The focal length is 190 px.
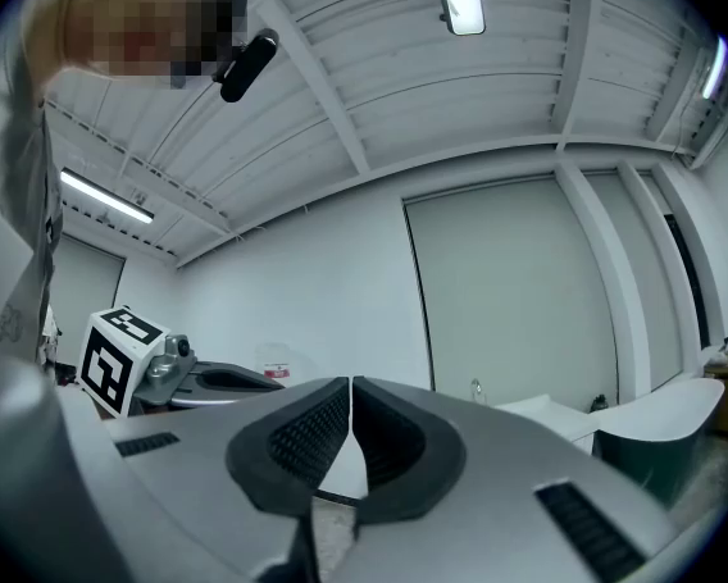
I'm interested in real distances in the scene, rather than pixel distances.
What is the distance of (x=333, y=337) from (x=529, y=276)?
5.122 ft

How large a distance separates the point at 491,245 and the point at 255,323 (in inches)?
87.39

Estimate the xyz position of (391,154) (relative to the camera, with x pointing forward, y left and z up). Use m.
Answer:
(1.460, -0.255, 1.181)

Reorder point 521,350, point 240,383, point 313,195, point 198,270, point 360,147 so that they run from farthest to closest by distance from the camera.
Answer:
point 198,270
point 313,195
point 360,147
point 521,350
point 240,383

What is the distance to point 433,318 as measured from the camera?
1.384 metres

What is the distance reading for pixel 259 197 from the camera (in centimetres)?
179.3

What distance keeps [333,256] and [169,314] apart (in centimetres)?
310.2

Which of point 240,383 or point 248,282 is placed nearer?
point 240,383

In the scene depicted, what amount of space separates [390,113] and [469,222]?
3.522ft

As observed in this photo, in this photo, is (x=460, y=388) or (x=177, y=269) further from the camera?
(x=177, y=269)

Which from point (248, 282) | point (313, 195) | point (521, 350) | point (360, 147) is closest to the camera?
point (521, 350)

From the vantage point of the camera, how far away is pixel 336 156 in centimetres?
148.6

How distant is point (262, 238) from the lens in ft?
6.661

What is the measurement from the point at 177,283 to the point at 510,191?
480.0 centimetres

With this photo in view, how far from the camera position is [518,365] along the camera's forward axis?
1.115 m

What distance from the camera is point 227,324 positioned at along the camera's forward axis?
1894mm

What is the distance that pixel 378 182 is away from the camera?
66.06 inches

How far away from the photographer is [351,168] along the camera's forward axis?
1.566 m

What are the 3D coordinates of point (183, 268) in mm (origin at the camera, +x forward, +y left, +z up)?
(2699, 3278, 402)

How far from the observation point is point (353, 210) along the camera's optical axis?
1.689 meters

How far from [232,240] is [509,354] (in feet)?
10.562

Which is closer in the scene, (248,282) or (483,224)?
(483,224)

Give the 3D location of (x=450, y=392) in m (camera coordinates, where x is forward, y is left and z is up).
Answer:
(1.213, -0.602, -0.697)
